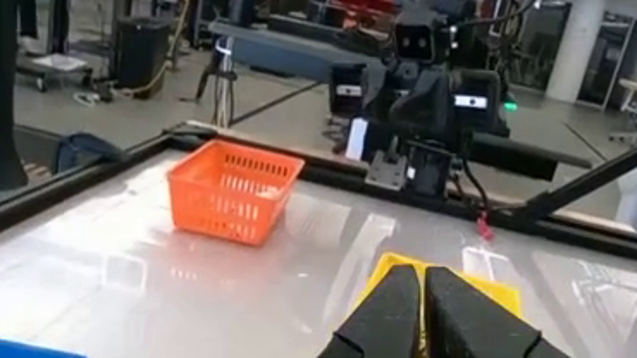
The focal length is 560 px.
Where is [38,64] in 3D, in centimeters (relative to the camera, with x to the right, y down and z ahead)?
(-217.3, -89.3, 459.7)

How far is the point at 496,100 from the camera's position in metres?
0.56

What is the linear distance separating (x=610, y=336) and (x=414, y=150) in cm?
35.4

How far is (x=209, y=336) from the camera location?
40.0 cm

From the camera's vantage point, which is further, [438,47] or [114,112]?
[114,112]

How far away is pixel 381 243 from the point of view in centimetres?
61.8

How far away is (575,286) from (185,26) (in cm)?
532.6

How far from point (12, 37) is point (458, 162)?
2486 millimetres

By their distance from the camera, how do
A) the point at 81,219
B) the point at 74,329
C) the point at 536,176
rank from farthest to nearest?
the point at 536,176 → the point at 81,219 → the point at 74,329

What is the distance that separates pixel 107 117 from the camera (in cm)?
409.3

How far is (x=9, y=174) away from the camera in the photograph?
2.75 m

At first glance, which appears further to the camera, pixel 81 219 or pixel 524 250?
pixel 524 250

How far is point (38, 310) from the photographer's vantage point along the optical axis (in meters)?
0.40

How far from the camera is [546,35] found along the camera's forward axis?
434.6cm

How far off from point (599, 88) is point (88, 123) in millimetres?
3803

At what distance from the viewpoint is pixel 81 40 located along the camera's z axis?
5.22 m

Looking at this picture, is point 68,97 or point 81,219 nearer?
point 81,219

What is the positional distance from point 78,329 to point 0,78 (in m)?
2.60

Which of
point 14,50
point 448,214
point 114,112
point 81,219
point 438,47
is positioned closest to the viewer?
point 81,219

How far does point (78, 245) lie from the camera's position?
19.60 inches

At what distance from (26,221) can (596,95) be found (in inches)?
179.75

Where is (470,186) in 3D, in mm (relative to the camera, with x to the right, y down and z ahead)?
(240, 12, 855)

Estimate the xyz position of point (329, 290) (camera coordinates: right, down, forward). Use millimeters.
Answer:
(11, 98, 491)
